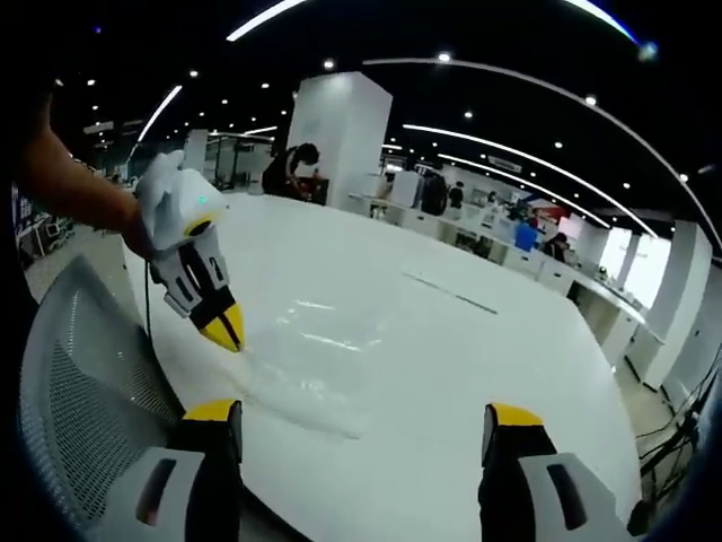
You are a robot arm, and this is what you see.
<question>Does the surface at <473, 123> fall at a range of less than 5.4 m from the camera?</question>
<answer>Yes.</answer>
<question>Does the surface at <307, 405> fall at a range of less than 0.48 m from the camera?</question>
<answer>Yes.</answer>
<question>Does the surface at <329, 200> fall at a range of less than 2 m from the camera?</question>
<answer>No.</answer>
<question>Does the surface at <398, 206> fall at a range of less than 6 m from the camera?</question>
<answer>Yes.</answer>
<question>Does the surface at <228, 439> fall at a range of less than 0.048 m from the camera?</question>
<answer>No.</answer>
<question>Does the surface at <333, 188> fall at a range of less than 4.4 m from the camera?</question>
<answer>Yes.</answer>
